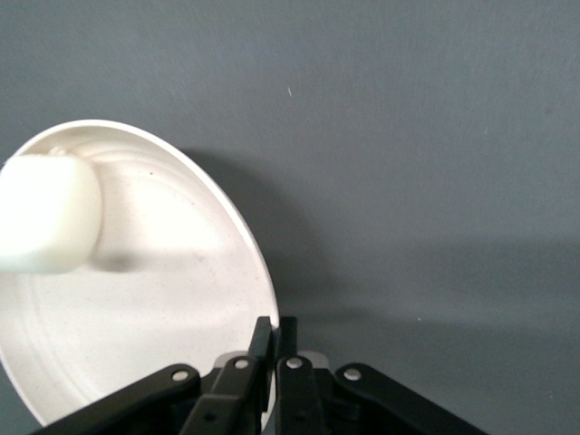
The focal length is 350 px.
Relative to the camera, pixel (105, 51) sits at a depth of 20.8 cm.
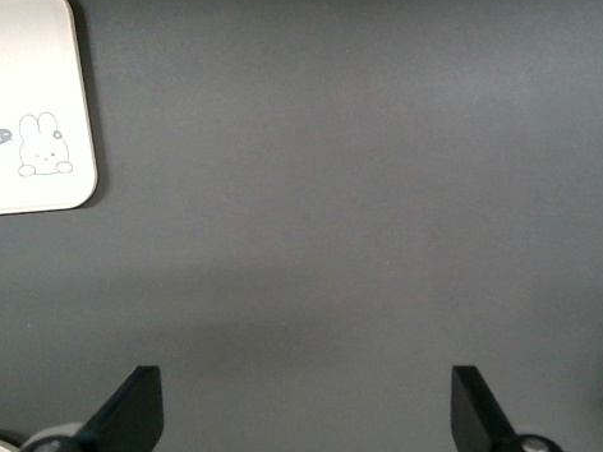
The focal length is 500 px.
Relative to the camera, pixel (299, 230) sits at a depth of 50.1 cm.
